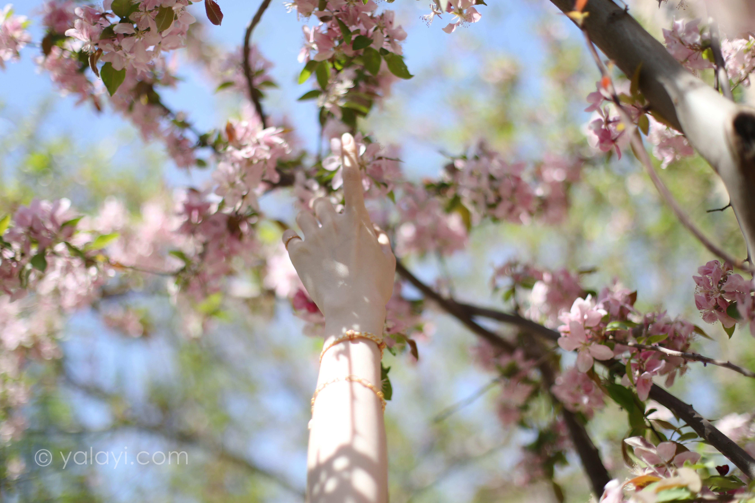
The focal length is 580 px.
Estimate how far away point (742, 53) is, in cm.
56.9
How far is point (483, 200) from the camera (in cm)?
90.0
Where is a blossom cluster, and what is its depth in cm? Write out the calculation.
Position in the image: (510, 185)
Edges: (442, 182), (566, 190)
Size in pixels = √((566 − 442)² + (190 − 182)²) = 124 px
Actual size ≈ 20.0 cm
Depth = focal length × actual size / size in pixels = 580 × 20.0 / 124 = 93.5 cm
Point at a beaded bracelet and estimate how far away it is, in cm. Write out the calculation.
Position in the image: (352, 380)
Edges: (315, 390), (382, 391)
Size in pixels = √((382 − 315)² + (391 − 390)²) = 67 px
Actual size ≈ 6.0 cm
Depth = focal length × actual size / size in pixels = 580 × 6.0 / 67 = 51.9 cm
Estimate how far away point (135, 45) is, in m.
0.564
